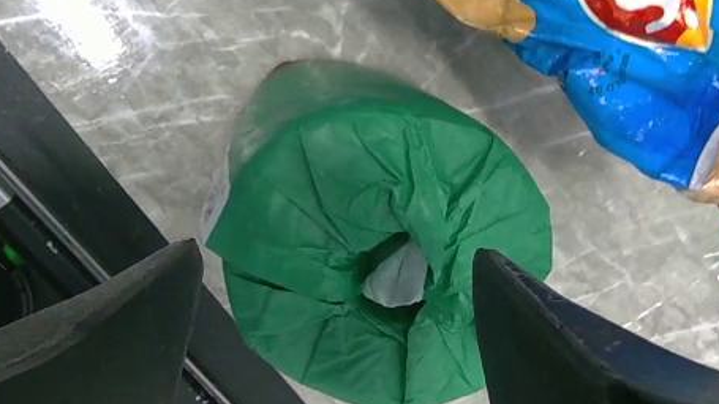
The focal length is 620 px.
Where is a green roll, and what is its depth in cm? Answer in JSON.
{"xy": [384, 261], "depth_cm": 19.7}
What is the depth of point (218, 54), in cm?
27.7
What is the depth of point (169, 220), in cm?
29.9
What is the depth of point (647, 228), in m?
0.363
